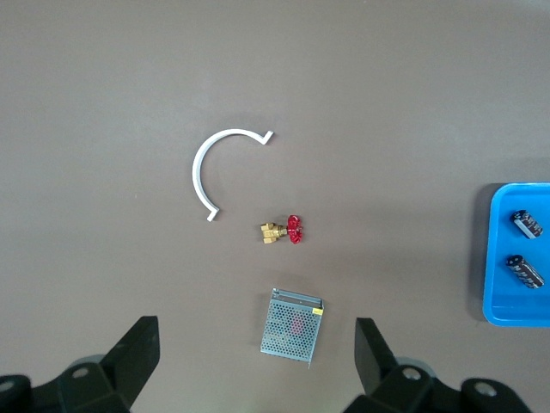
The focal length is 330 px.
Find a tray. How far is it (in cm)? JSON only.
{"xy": [512, 305], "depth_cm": 62.7}
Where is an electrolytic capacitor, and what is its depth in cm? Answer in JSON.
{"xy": [516, 262], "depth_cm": 59.1}
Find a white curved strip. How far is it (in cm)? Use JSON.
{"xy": [228, 132], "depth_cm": 60.5}
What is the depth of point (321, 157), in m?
0.613
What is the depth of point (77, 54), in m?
0.613
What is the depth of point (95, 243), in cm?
66.3
